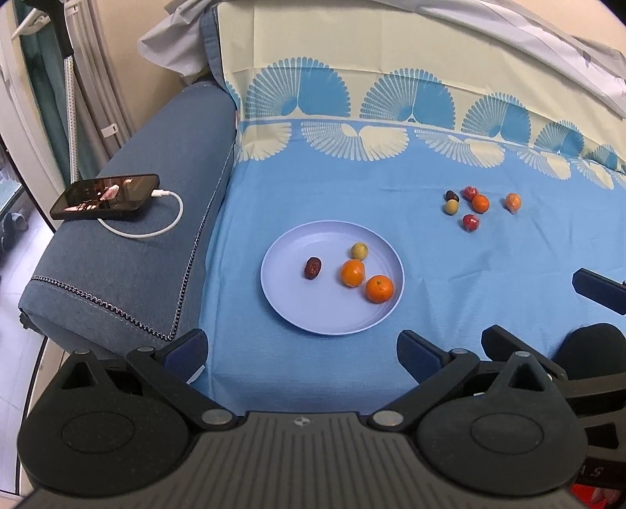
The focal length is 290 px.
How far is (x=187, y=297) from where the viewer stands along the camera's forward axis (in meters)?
0.361

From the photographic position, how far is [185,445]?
0.047 metres

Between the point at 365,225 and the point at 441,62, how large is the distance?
0.537 metres

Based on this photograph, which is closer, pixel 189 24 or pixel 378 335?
pixel 378 335

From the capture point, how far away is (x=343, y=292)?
0.403 m

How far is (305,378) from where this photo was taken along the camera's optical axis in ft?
1.082

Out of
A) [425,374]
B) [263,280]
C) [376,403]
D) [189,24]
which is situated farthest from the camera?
[189,24]

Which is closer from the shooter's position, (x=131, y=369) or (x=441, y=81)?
(x=131, y=369)

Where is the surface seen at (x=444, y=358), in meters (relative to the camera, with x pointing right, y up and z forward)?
(0.052, -0.036, 0.095)

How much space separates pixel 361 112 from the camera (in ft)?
2.232

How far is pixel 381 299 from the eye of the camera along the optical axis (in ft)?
1.242

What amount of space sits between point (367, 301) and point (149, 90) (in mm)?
1013

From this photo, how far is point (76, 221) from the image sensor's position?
28.5cm

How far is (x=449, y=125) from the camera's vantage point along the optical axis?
0.688 m

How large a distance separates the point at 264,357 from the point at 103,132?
2.608 feet

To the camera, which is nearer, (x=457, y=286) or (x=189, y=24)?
(x=457, y=286)

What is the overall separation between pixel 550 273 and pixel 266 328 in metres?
0.509

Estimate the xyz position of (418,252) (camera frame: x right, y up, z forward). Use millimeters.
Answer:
(186, 14, 450)

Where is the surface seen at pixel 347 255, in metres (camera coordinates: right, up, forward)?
(0.065, 0.009, 0.443)

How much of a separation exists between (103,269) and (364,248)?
352 mm

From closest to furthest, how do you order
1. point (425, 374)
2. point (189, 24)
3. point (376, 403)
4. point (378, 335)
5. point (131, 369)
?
point (131, 369)
point (425, 374)
point (376, 403)
point (378, 335)
point (189, 24)

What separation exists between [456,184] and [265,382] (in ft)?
1.799

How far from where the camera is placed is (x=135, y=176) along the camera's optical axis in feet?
1.094
